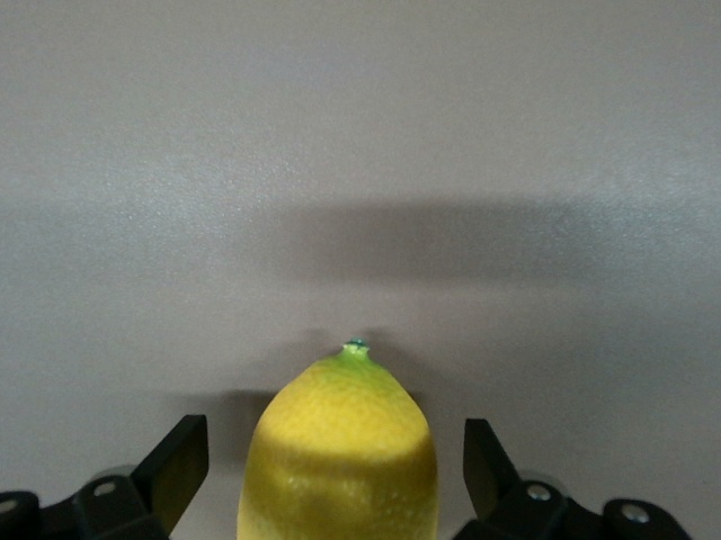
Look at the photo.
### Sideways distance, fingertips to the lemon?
Right 0.5 cm

